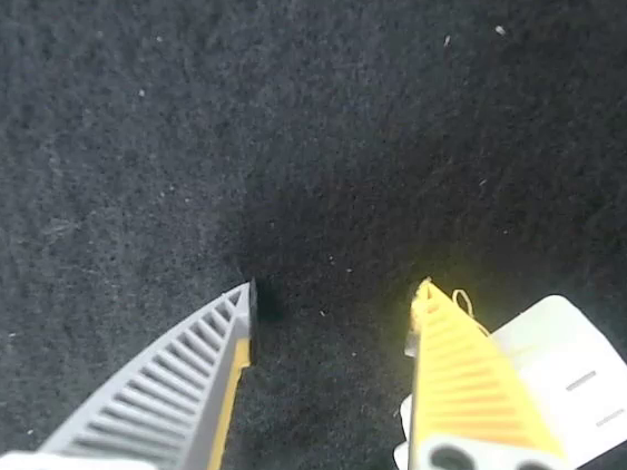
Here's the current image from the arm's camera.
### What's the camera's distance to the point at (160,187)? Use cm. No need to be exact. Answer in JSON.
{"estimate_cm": 12}

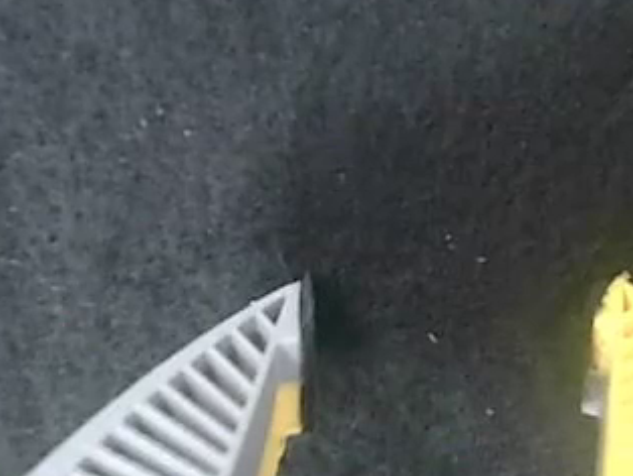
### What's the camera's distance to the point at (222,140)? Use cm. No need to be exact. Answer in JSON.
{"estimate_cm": 12}

